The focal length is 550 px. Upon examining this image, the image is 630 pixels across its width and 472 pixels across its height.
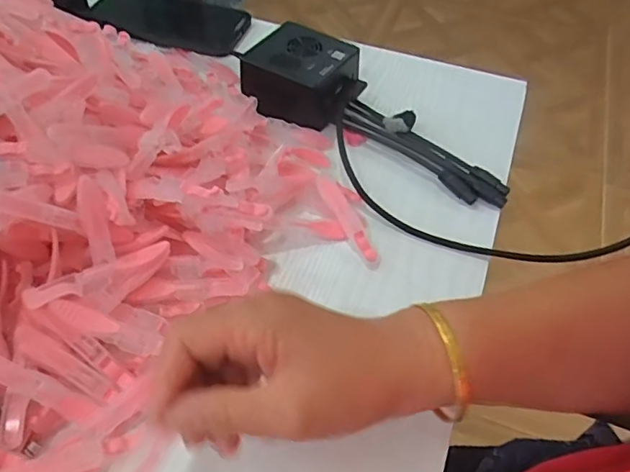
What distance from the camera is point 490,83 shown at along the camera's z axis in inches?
20.94

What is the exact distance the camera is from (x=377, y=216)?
0.40 metres

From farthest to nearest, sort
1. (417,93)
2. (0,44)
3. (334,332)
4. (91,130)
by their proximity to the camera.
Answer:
1. (417,93)
2. (0,44)
3. (91,130)
4. (334,332)

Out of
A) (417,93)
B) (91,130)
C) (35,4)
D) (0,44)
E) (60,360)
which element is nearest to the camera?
(60,360)

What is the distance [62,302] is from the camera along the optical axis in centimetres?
29.0

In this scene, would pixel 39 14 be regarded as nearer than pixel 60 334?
No

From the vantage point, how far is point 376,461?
0.28 m

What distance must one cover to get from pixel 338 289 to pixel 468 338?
4.56 inches

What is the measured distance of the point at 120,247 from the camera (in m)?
0.33

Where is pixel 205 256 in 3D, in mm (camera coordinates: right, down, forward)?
(-69, 13, 344)

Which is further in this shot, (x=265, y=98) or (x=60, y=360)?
(x=265, y=98)

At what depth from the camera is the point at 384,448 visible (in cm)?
28.6

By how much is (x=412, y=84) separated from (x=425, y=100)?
0.02 metres

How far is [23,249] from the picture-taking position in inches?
12.30

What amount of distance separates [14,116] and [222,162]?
0.413 ft

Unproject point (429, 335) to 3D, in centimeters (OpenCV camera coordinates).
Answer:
(5.4, 4.7, 25.7)

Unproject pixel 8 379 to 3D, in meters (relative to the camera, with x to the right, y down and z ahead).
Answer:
(-0.151, 0.071, 0.269)

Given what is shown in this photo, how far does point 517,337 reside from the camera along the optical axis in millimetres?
273

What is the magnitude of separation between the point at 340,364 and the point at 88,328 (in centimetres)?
14.6

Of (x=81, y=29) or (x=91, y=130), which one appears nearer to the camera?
(x=91, y=130)

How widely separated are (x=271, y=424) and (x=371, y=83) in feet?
1.45

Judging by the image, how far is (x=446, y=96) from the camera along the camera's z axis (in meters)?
0.56

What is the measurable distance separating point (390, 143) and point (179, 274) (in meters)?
0.21
